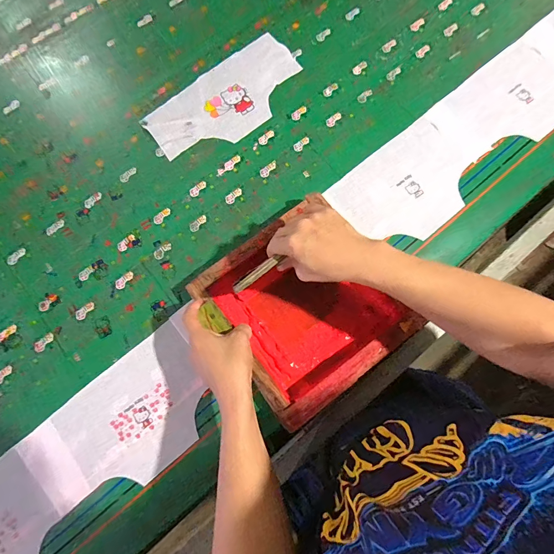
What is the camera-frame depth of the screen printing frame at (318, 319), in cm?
52.2
